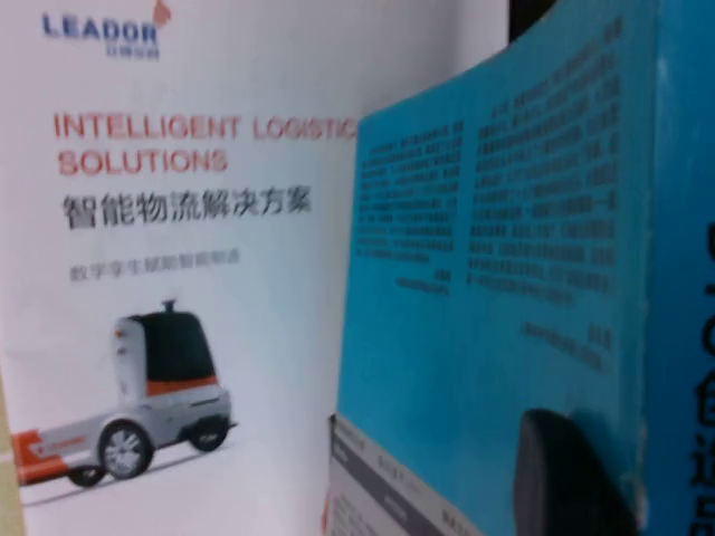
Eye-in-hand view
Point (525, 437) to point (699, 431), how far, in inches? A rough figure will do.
1 inch
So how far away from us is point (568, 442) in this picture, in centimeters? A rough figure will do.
10 centimeters
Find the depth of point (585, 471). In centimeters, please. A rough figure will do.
9 centimeters
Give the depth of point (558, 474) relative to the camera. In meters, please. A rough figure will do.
0.09 meters
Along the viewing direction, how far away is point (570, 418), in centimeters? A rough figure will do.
11 centimeters
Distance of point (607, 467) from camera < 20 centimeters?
yep
